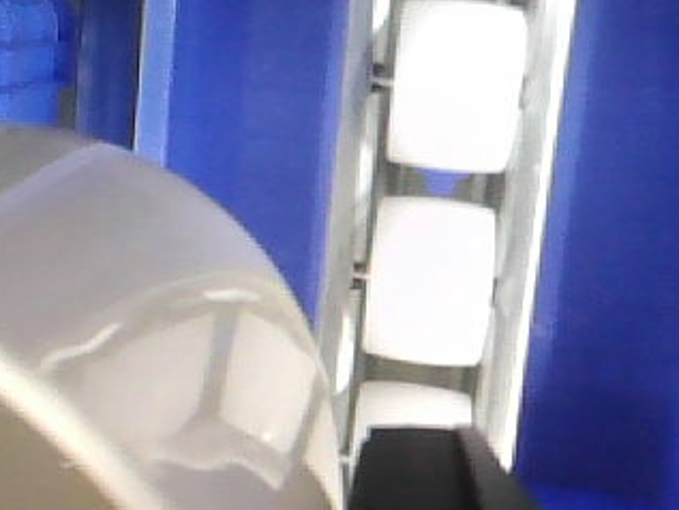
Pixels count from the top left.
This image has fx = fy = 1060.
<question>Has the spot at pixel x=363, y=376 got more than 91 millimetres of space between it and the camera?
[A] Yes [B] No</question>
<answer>[A] Yes</answer>
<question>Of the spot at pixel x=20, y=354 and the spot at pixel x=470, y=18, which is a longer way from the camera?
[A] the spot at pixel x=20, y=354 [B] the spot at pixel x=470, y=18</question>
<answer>[B] the spot at pixel x=470, y=18</answer>
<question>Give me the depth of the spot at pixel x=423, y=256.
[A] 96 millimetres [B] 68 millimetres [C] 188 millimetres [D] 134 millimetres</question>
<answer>[C] 188 millimetres</answer>
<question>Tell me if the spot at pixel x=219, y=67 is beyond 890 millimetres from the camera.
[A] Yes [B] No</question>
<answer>[B] No</answer>
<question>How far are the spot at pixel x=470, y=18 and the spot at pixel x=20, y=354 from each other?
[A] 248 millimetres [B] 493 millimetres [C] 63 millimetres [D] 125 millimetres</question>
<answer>[D] 125 millimetres</answer>
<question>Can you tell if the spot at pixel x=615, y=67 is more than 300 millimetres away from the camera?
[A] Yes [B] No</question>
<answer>[A] Yes</answer>
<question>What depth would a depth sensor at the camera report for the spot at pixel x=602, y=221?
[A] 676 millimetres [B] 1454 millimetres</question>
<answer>[A] 676 millimetres</answer>
